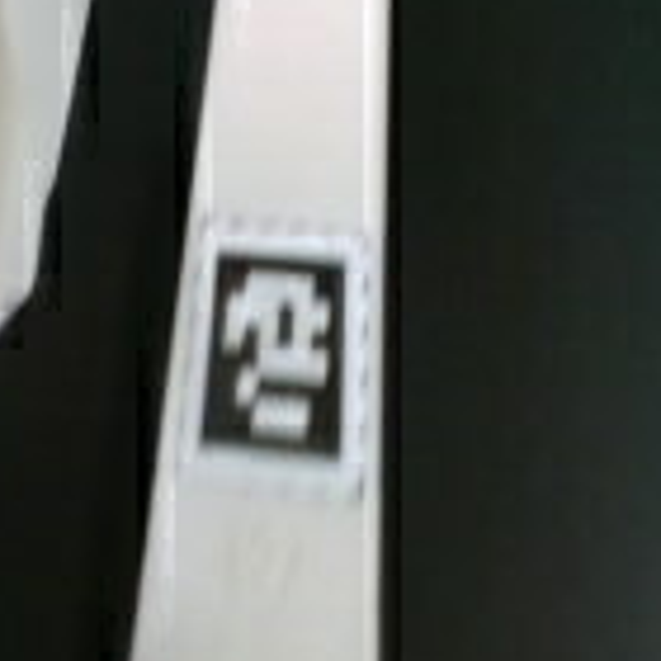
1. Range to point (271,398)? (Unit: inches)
The camera is separated from point (271,398) by 4.1 in.
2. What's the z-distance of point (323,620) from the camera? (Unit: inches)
Point (323,620) appears at a camera distance of 3.7 in.
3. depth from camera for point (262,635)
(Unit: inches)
Point (262,635) appears at a camera distance of 3.6 in.
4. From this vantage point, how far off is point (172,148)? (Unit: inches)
Point (172,148) appears at a camera distance of 6.4 in.
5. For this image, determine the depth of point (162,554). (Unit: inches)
The distance from the camera to point (162,554) is 3.8 in.
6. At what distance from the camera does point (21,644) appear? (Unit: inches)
From the viewpoint of this photo, point (21,644) is 4.8 in away.
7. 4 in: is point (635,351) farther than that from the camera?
yes
